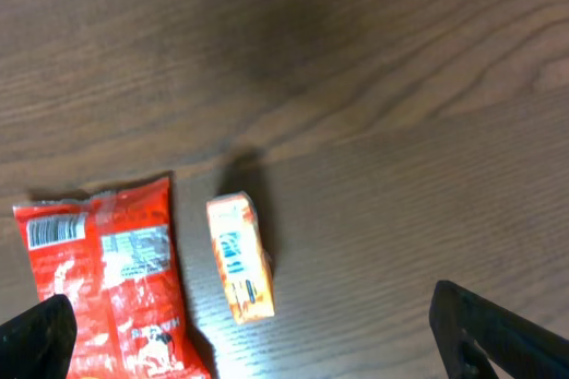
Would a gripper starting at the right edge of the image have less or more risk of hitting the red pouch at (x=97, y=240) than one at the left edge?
less

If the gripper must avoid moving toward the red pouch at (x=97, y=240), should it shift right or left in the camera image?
right

